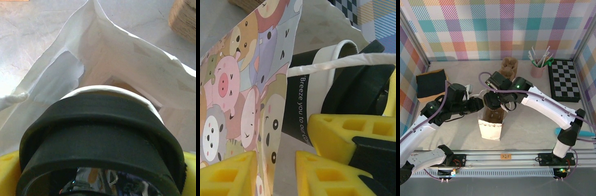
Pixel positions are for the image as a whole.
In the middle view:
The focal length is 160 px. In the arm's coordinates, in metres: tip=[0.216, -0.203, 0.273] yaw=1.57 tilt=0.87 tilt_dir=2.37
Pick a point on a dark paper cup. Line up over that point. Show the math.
Dark paper cup: at (310, 81)
Going straight down, the gripper lands at: (229, 145)
Gap right in the picture ≈ 0.023 m
Gap up in the picture ≈ 0.047 m
Picture right, in the arm's axes = (cos(yaw), sin(yaw)) = (cos(1.57), sin(1.57)) = (0.001, 1.000)
Picture up, in the arm's axes = (-sin(yaw), cos(yaw)) = (-1.000, 0.001)
Move = gap right · picture right + gap up · picture up = 0.023 · (0.001, 1.000) + 0.047 · (-1.000, 0.001) = (-0.047, 0.023) m
Target = tip + move = (0.216, -0.203) + (-0.047, 0.023) = (0.169, -0.180) m
Length of the move = √((-0.047)² + 0.023²) = 0.052 m
Already lined up (within 0.02 m)? 0.052 ≥ 0.02, so no
